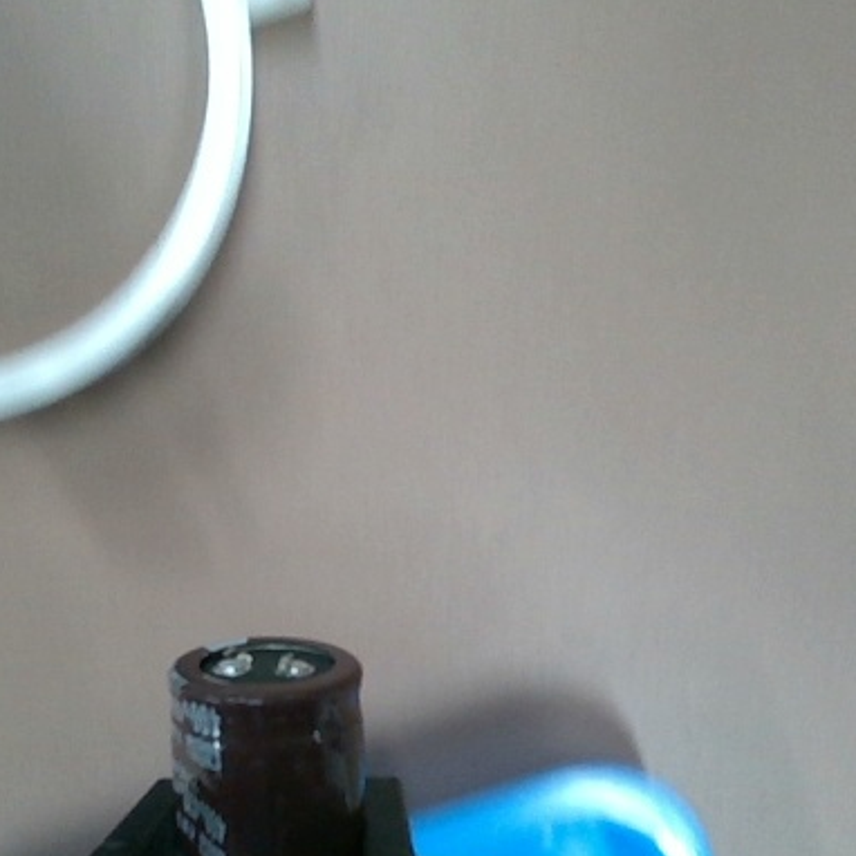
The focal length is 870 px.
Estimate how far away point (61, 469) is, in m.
0.25
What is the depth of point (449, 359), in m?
0.24
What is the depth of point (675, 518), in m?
0.25
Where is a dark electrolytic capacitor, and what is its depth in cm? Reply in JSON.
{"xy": [265, 709], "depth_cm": 12.3}
